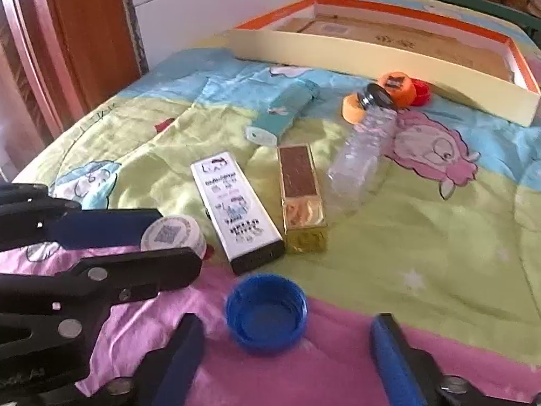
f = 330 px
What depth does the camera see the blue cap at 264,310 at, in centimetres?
Maybe 13.0 centimetres.

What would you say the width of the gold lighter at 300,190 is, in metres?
0.018 metres

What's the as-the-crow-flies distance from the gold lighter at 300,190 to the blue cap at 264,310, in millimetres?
Roughly 57 millimetres in a straight line.

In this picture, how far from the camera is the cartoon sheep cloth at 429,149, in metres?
That's 0.198 metres.

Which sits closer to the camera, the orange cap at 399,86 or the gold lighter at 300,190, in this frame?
The gold lighter is closer.

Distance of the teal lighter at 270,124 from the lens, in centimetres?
That's 20.4 centimetres.

